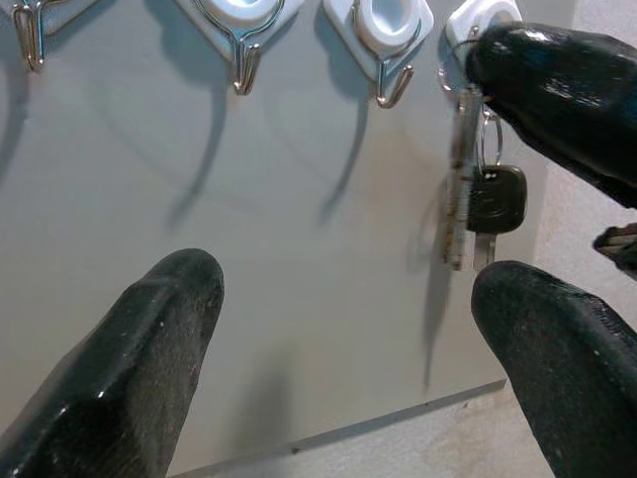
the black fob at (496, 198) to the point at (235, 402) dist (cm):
15.5
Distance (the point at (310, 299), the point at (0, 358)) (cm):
10.8
